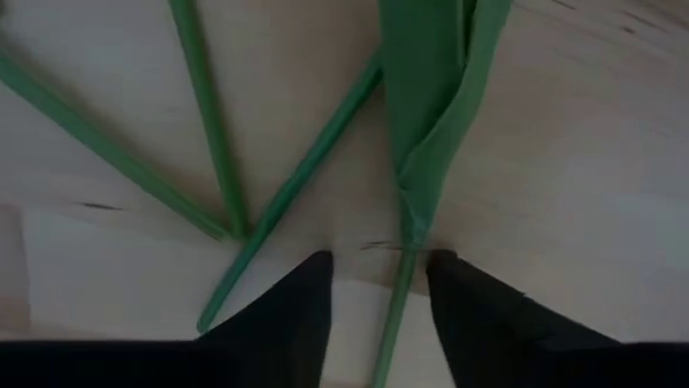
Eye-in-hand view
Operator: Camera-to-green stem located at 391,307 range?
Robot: 0.105m
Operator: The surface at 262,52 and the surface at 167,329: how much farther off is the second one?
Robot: 0.028m
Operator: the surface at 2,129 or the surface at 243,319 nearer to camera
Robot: The surface at 243,319
